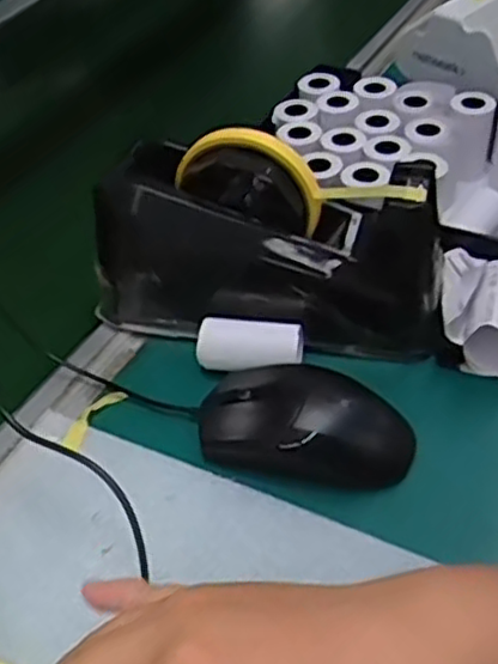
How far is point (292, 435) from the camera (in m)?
0.407
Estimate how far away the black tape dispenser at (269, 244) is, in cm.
47.1
